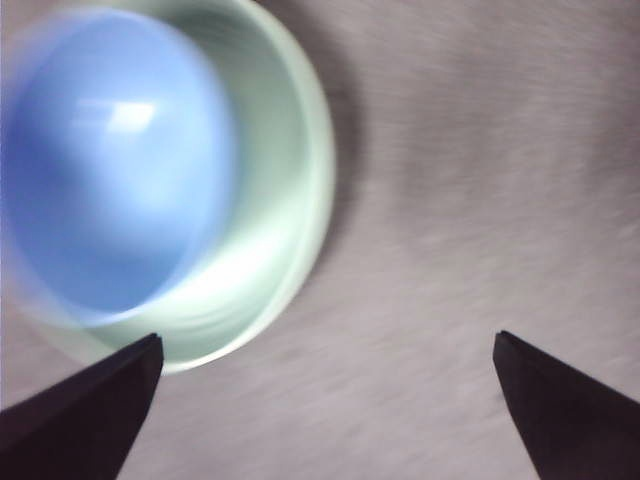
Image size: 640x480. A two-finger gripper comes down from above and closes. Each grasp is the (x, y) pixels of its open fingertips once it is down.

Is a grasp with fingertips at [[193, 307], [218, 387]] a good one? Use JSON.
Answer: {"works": false, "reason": "blocked"}

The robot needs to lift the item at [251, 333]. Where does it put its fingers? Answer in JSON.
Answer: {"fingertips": [[216, 321], [228, 367]]}

